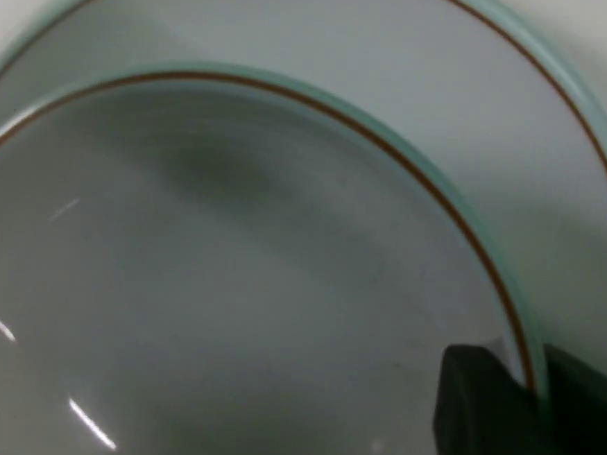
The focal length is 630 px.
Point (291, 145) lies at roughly 13.8 centimeters from the camera.
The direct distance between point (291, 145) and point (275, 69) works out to 2.2 centimeters.
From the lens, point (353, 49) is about 14.7 centimeters away.
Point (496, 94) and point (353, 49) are 3.4 centimeters apart.
